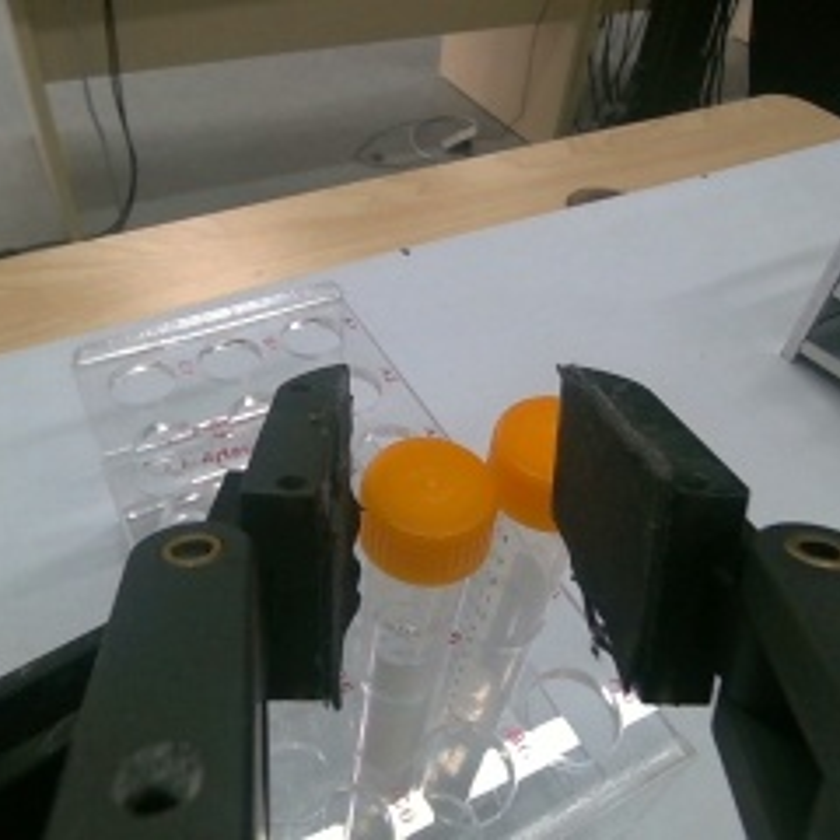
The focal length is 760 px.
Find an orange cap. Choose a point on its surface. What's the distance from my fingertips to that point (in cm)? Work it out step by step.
Where the fingertips would meet: pixel (445, 433), depth: about 11.2 cm
Orange cap: pixel (425, 481), depth: about 11.2 cm
Ahead = object depth - fingertip depth = 11.2 - 11.2 = 0.0 cm
Right of the fingertips: about -0.3 cm
Down from the fingertips: about 0.7 cm
Total distance = sqrt(ahead^2 + right^2 + down^2) = sqrt(0.0^2 + (-0.3)^2 + 0.7^2) = 0.8 cm
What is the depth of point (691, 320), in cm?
34.2
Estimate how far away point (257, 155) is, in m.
1.818
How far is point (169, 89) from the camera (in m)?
2.061
